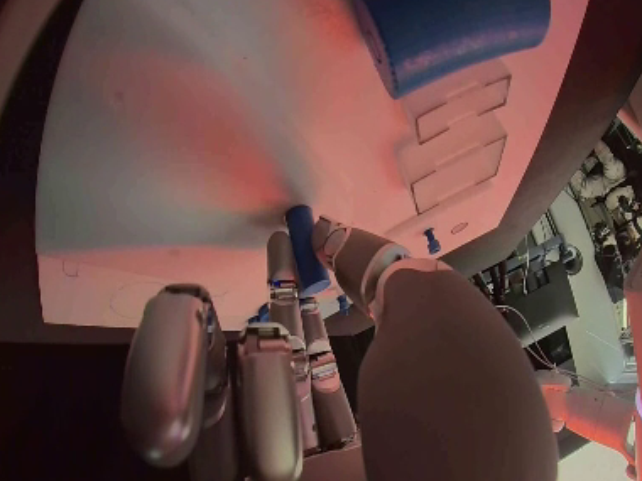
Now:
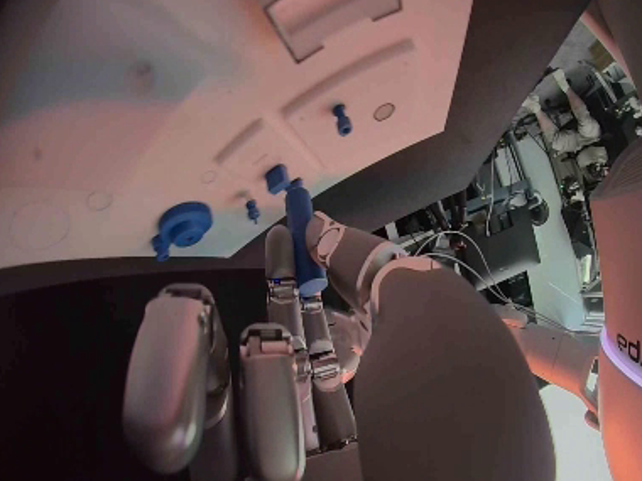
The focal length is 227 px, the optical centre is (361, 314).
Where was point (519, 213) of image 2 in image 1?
[554, 268]
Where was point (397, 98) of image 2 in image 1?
[471, 218]
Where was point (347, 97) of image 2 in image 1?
[437, 223]
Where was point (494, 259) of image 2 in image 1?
[532, 316]
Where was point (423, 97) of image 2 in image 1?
[488, 210]
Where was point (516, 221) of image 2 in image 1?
[552, 277]
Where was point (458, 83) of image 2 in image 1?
[514, 192]
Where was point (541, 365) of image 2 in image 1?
[584, 425]
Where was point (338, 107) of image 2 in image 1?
[429, 230]
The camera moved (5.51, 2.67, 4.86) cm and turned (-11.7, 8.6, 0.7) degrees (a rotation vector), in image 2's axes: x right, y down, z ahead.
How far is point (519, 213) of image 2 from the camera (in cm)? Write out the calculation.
Match in image 1: (554, 268)
Lens distortion: too large to triangulate
Depth ~ 126.4 cm
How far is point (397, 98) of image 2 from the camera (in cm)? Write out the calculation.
Match in image 1: (471, 218)
Lens distortion: too large to triangulate
Depth ~ 17.7 cm
